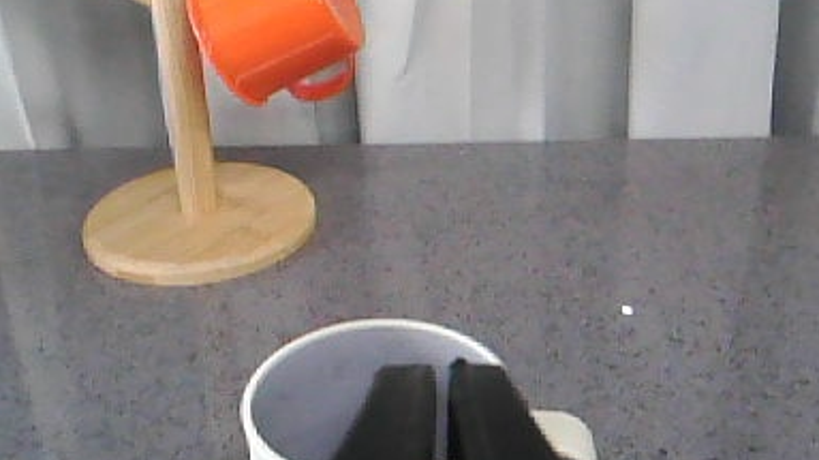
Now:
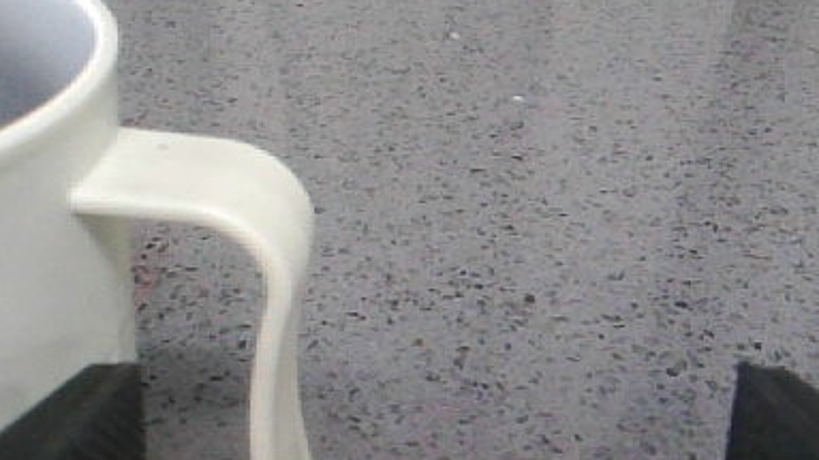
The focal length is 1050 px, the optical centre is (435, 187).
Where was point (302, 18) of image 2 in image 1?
[471, 256]
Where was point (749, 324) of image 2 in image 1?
[792, 458]
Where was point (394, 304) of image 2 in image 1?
out of view
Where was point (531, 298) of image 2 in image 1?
[663, 451]
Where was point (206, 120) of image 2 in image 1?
hidden
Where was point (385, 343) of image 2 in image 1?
out of view
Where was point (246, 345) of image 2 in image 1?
out of view
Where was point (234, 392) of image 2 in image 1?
out of view
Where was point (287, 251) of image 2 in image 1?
out of view
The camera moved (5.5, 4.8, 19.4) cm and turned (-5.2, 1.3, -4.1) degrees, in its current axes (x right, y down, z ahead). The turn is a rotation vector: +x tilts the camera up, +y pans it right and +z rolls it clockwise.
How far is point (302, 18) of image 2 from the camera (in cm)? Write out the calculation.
In image 1: (471, 256)
Lens distortion: small
With the camera's turn undone = (471, 256) rotated by (5.2, -1.3, 4.1) degrees = (446, 162)
Shift in x = 446 - 302 = 144 px
Pixels from centre = 446 - 435 = 11 px
Depth = (focal length × move right - pixels from centre × move ahead) / shift = (1050 × 5.5 - 11 × 19.4) / 144 = (5775 - 213.4) / 144 = 5561.6 / 144 = 38.6 cm
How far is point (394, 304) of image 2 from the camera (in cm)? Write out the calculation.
In image 1: out of view, so can't triangulate
Estimated depth ≈ 24.7 cm
